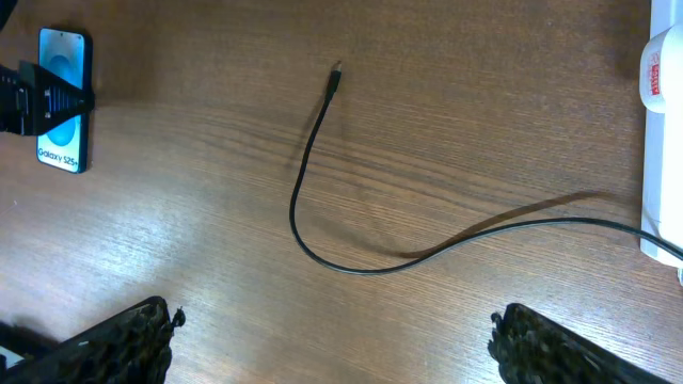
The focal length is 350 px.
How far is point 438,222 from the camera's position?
29.4 centimetres

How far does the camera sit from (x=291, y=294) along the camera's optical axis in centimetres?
34.7

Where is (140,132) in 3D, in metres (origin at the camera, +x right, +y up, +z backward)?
(-0.219, 0.065, -0.380)

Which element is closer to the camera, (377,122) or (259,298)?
(377,122)

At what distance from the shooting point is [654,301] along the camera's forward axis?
25.2 cm

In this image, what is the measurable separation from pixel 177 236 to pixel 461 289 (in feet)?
0.980

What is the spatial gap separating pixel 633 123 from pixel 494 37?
115mm

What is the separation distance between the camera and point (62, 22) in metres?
0.396

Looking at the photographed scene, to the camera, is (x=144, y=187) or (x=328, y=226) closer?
(x=328, y=226)

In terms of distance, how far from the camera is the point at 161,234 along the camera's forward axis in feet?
1.278

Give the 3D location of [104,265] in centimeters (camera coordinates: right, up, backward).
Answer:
(-29.0, -9.1, -42.5)

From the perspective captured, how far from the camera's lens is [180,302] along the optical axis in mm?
394

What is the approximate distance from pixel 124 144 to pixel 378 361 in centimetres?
35.8

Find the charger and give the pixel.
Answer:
[292,210]

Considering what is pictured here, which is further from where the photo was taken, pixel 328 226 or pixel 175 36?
pixel 175 36

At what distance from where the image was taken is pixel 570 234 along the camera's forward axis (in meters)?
0.264

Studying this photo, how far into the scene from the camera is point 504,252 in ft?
0.919

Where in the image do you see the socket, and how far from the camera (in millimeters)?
[662,140], 220 millimeters

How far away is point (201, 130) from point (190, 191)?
66 millimetres
